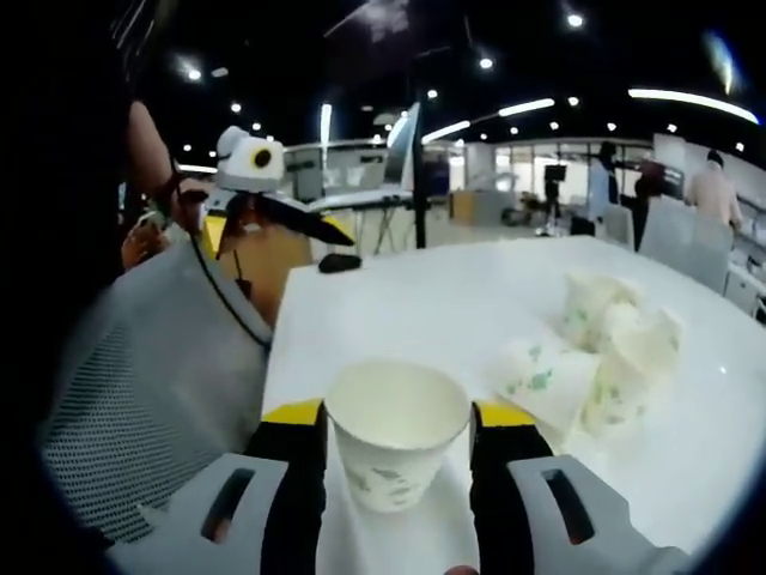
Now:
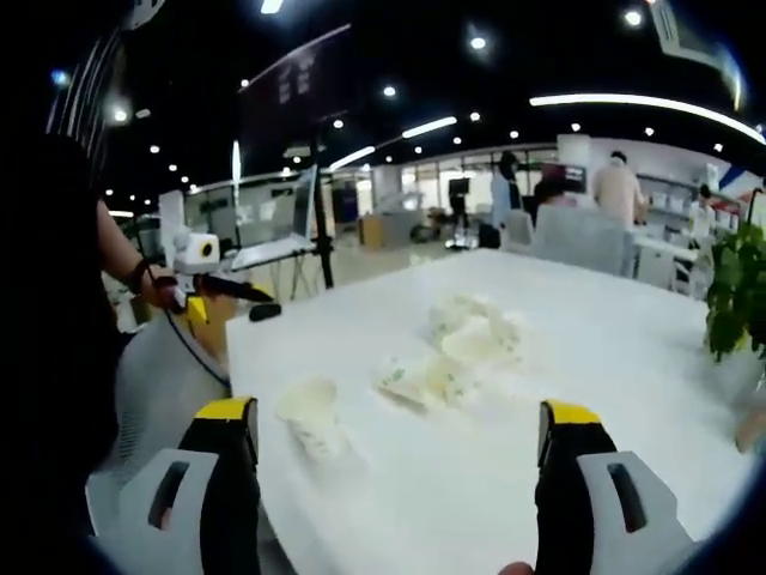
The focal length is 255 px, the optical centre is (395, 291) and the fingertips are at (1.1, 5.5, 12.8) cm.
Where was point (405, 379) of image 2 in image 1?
[552, 388]
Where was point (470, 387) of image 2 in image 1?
[632, 413]
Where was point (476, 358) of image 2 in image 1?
[651, 367]
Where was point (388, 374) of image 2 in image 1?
[522, 374]
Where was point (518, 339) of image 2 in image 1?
[678, 350]
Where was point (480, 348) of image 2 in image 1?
[653, 352]
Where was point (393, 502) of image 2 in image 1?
out of view
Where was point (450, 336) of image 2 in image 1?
[614, 326]
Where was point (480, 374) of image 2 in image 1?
[650, 394]
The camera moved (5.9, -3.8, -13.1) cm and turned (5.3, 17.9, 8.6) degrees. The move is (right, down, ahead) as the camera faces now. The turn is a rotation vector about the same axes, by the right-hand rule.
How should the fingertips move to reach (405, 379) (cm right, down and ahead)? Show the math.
Match in image 1: (552, 388)
Lens distortion: too large to triangulate
Estimated depth ≈ 30.1 cm
Right of the camera ≈ 1.2 cm
Down from the camera ≈ 10.8 cm
From the fingertips = (right, down, depth) − fingertips = (1.2, 10.8, 30.1) − (1.1, 5.5, 12.8) = (0.1, 5.3, 17.3) cm
Between the fingers? no
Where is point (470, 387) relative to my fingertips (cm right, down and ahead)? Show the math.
Match in image 1: (632, 413)
Lens distortion: too large to triangulate
Estimated depth ≈ 28.7 cm
Right of the camera ≈ 9.2 cm
Down from the camera ≈ 11.7 cm
From the fingertips = (right, down, depth) − fingertips = (9.2, 11.7, 28.7) − (1.1, 5.5, 12.8) = (8.1, 6.2, 15.9) cm
Between the fingers? no
